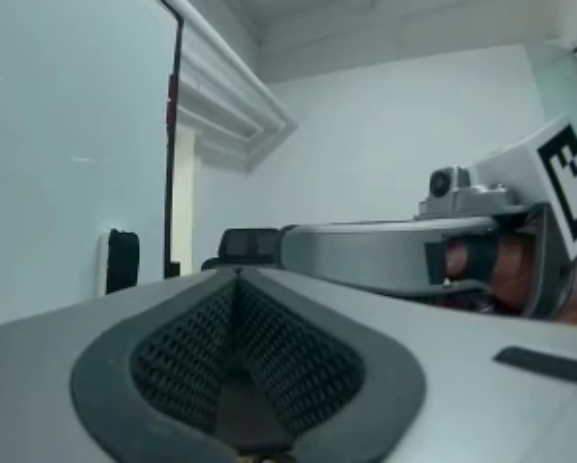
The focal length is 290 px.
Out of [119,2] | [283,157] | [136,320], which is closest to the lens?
[136,320]

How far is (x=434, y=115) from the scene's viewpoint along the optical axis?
97.65 inches

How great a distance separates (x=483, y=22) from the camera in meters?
2.250

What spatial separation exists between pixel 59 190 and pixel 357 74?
119.05 inches

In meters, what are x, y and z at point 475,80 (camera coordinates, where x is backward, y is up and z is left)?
(-2.344, 1.289, -1.841)

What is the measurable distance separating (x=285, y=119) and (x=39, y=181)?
2.593 meters

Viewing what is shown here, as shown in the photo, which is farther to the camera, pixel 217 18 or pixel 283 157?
pixel 283 157

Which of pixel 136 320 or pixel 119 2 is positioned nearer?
pixel 136 320

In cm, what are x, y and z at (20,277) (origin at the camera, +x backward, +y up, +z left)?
(-27.5, -8.0, 31.1)

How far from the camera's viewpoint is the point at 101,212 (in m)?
0.396

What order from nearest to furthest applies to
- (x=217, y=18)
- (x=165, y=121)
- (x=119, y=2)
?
(x=119, y=2), (x=165, y=121), (x=217, y=18)

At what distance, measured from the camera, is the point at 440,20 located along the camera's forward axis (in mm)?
2394

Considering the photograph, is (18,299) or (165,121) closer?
(18,299)

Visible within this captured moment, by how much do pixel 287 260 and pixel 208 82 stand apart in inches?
83.68

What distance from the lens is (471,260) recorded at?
13.2 cm

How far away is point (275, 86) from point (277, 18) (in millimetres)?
890

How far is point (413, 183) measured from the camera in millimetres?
2561

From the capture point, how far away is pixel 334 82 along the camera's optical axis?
2781 mm

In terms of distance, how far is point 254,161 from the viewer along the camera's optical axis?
9.938 ft

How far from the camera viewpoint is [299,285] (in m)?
0.107

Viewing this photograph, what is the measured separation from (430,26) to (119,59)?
3262 mm

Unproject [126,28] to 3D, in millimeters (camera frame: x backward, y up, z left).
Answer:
(-387, 357, 292)

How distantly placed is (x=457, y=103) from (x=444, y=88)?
0.198 metres
